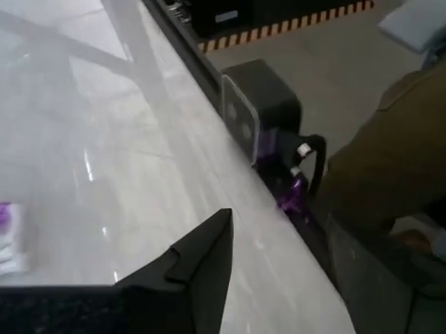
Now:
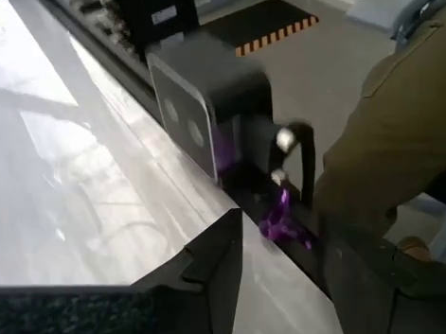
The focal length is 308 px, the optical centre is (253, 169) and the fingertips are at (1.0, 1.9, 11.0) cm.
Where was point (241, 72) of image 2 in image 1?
[282, 99]
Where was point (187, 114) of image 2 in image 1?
[242, 118]
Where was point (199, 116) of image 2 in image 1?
[251, 122]
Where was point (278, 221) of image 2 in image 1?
[290, 199]
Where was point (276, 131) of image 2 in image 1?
[299, 145]
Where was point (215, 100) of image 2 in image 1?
[263, 116]
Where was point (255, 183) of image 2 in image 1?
[279, 171]
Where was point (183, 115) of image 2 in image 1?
[239, 117]
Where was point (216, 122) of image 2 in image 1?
[262, 129]
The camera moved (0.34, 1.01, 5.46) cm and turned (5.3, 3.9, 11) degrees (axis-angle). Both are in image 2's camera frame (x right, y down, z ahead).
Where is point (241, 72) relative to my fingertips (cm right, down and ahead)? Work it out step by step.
In image 1: (282, 99)
Lens distortion: small
With the camera's turn undone = (282, 99) rotated by (-5.3, -3.9, -11) degrees = (250, 126)
Parallax in y = 126 − 72 = 54 px
Pixels from centre = 126 − 169 = -43 px
Depth = (focal length × move down − pixels from centre × move ahead) ÷ parallax = (308 × 1.01 − (-43) × 5.46) ÷ 54 = (311.08 − (-234.78)) ÷ 54 = 545.86 ÷ 54 = 10.1 cm
Right of the camera = (x − centre x) × depth ÷ focal length = (241 − 253) × 10.1 ÷ 308 = -0.4 cm
Down from the camera = (y − centre y) × depth ÷ focal length = (72 − 169) × 10.1 ÷ 308 = -3.2 cm
Offset = (right, down, depth) − fingertips = (-0.4, -3.2, 10.1) − (1.0, 1.9, 11.0) = (-1.4, -5.1, -0.9) cm
Between the fingers? no
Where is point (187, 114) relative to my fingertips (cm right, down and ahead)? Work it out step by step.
In image 1: (242, 118)
Lens distortion: small
With the camera's turn undone = (242, 118) rotated by (-5.3, -3.9, -11) degrees = (214, 152)
Parallax in y = 152 − 114 = 38 px
Pixels from centre = 152 − 169 = -17 px
Depth = (focal length × move down − pixels from centre × move ahead) ÷ parallax = (308 × 1.01 − (-17) × 5.46) ÷ 38 = (311.08 − (-92.82)) ÷ 38 = 403.9 ÷ 38 = 10.6 cm
Right of the camera = (x − centre x) × depth ÷ focal length = (187 − 253) × 10.6 ÷ 308 = -2.3 cm
Down from the camera = (y − centre y) × depth ÷ focal length = (114 − 169) × 10.6 ÷ 308 = -1.9 cm
Offset = (right, down, depth) − fingertips = (-2.3, -1.9, 10.6) − (1.0, 1.9, 11.0) = (-3.3, -3.8, -0.4) cm
Between the fingers? no
